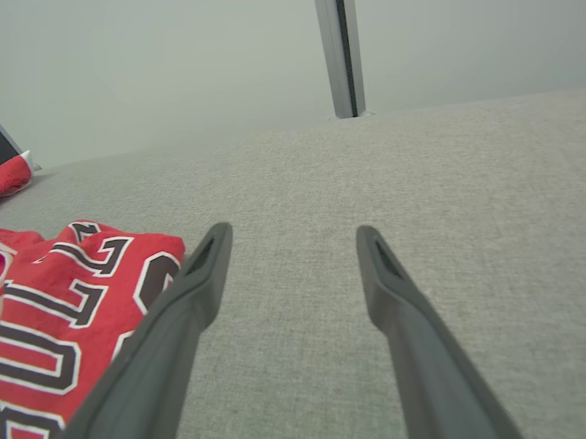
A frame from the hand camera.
Q: What's the range from the camera to the spot at pixel (341, 305)? In cm, please. No need to be exact.
A: 17
Q: From this vantage point, how far off is the spot at pixel (409, 306)? In cm, please. No need to be exact.
A: 8
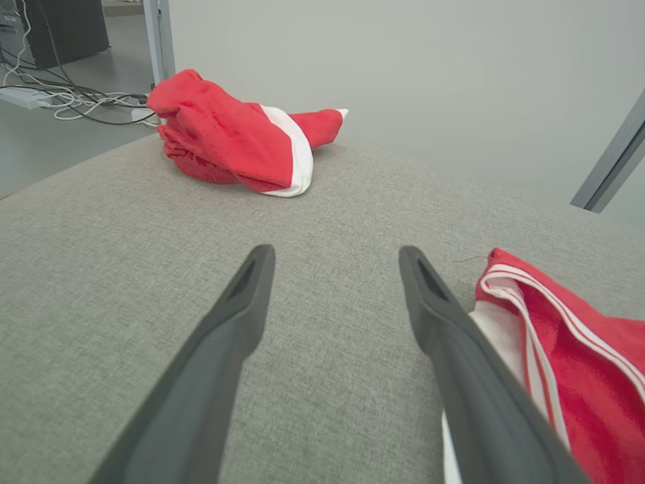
Q: What's the range from the camera to the spot at pixel (412, 24)? In cm, please. No need to be exact.
A: 57
Q: From this vantage point, how far off is the spot at pixel (379, 424)? In cm, please. No need to be exact.
A: 16
